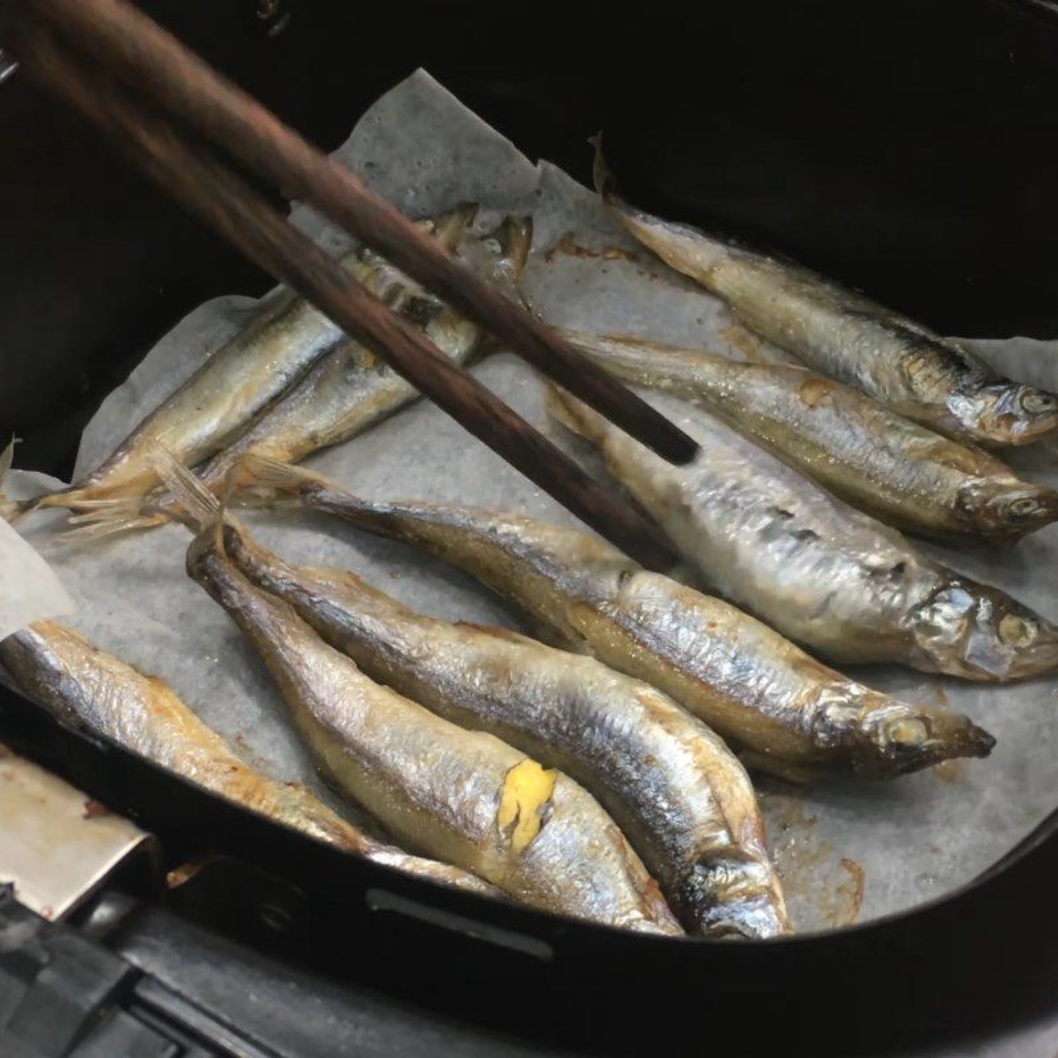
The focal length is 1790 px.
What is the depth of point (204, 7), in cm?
36.1
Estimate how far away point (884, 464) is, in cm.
35.5
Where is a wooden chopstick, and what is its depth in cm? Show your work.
Location: (323, 283)
Edges: (16, 29), (667, 564)
Size in pixels = √((667 − 16)² + (564 − 29)²) = 843 px
Real size ≈ 12.8 cm
Depth = focal length × real size ÷ size in pixels = 1790 × 12.8 ÷ 843 = 27.2 cm
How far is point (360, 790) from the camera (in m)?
0.323
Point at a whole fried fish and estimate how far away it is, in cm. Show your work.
Location: (656, 632)
Edges: (244, 463), (984, 754)
Size in pixels = √((984 − 244)² + (754 − 463)²) = 795 px
Real size ≈ 14.8 cm
Depth = focal length × real size ÷ size in pixels = 1790 × 14.8 ÷ 795 = 33.3 cm
